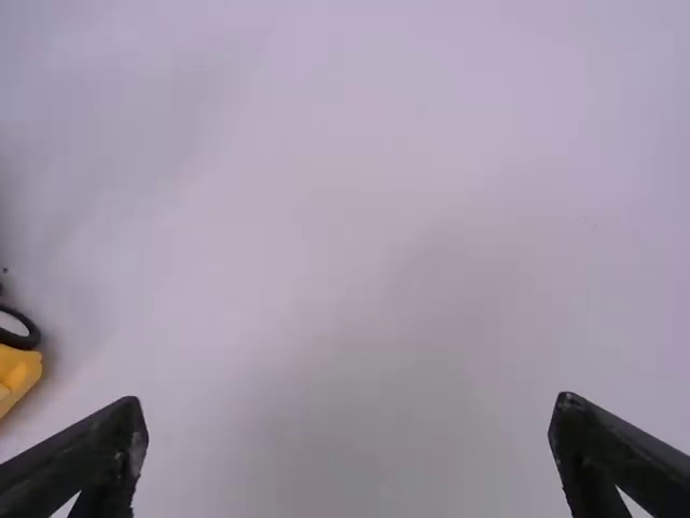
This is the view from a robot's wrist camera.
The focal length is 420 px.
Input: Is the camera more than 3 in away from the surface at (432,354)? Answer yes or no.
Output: Yes
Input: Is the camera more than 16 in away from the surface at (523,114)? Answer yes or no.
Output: No
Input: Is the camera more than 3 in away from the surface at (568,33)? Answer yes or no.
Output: Yes
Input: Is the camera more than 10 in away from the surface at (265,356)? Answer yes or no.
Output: No
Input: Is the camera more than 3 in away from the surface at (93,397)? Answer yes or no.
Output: Yes
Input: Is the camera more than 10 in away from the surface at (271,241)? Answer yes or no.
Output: No
